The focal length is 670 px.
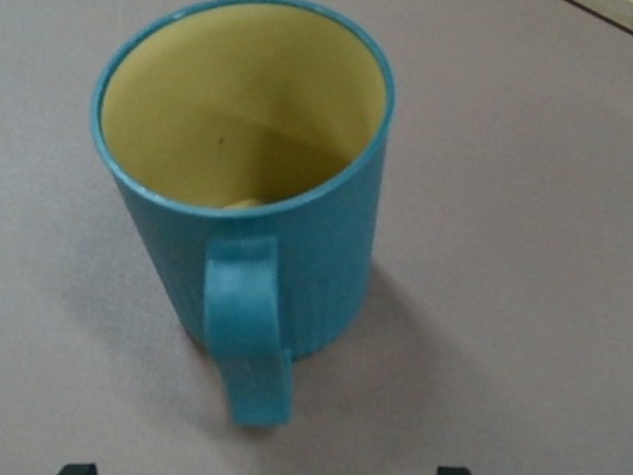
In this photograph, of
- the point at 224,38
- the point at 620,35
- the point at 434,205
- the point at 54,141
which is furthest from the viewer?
the point at 620,35

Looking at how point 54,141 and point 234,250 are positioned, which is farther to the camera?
point 54,141

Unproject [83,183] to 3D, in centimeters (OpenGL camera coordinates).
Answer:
(-10.1, 2.3, -28.7)

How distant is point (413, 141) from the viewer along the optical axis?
0.297 meters

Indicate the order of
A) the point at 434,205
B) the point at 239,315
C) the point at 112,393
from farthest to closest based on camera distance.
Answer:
the point at 434,205 > the point at 112,393 > the point at 239,315

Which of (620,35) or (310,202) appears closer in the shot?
(310,202)

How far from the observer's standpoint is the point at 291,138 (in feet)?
0.792

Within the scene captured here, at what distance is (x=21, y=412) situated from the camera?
0.751 feet

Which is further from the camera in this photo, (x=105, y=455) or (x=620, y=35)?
(x=620, y=35)

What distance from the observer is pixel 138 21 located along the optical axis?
34.8 cm

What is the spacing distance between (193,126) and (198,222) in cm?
7.6

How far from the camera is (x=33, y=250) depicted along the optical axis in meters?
0.268

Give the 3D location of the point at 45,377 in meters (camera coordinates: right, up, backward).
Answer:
(-0.097, -0.050, -0.236)

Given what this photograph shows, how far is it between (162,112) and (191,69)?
1.6cm

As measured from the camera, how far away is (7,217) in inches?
10.92

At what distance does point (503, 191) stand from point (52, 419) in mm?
196

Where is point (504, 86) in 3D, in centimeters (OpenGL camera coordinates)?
(8.8, 7.0, -31.6)

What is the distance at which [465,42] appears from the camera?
13.18 inches

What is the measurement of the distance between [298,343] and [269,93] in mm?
85

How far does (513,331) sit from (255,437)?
10.1 centimetres

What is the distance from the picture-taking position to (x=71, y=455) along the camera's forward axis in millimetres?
220

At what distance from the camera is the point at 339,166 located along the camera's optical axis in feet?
0.782

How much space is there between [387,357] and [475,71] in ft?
0.513
